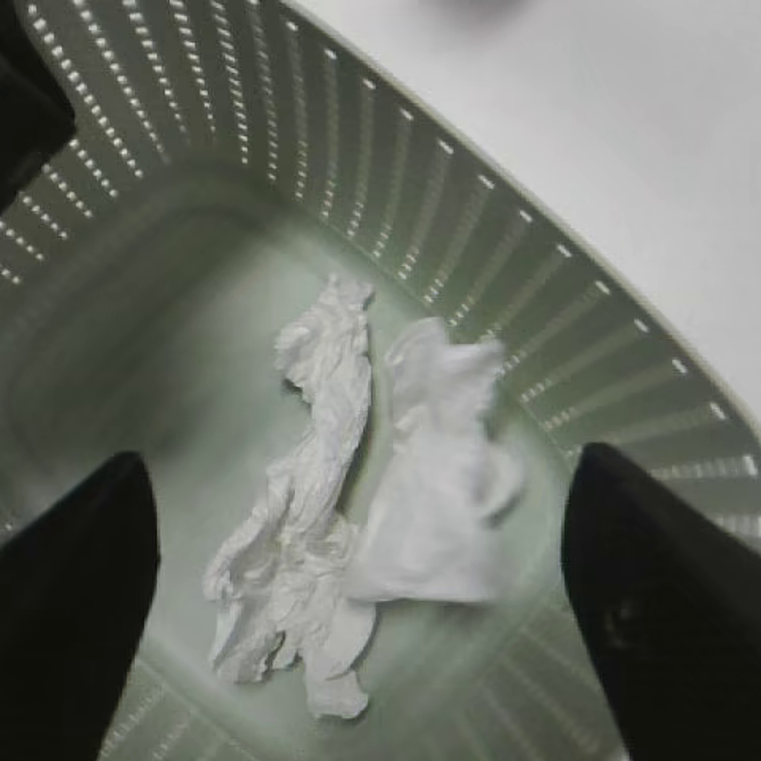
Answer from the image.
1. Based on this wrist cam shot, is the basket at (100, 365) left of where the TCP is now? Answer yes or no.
Yes.
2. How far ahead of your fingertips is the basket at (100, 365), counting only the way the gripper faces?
Measured along the approach axis, the fingertips are short of the basket at (100, 365) by 142 millimetres.
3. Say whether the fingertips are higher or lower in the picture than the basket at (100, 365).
In the picture, the fingertips appear lower than the basket at (100, 365).
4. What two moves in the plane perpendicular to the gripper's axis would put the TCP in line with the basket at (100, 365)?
The in-plane displacement from the gripper axis to the basket at (100, 365) amounts to 87 millimetres left and 40 millimetres down.
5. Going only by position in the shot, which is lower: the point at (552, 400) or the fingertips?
The fingertips are lower in the shot.
